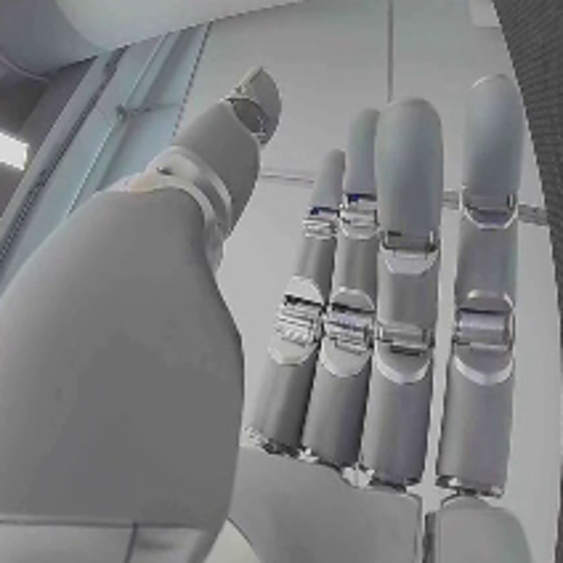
- What's the range from the camera to the point at (14,213)? [metres] No need to be exact.
- Roughly 1.5 m from the viewpoint.
- What's the range from the camera to the point at (102,158)? [metres] No need to be exact.
- Roughly 2.1 m from the viewpoint.
- What's the range from the camera to the point at (306,136)? [metres] No need to be exact.
- Roughly 1.3 m from the viewpoint.
- What's the range from the camera to the point at (51,205)? [metres] No need to be exact.
- Roughly 1.8 m from the viewpoint.
- What's the range from the camera to the point at (266,288)? [metres] No need to be exact.
- Roughly 1.1 m from the viewpoint.
- What's the range from the camera to the point at (261,242)? [metres] No need to be exact.
- Roughly 1.2 m from the viewpoint.
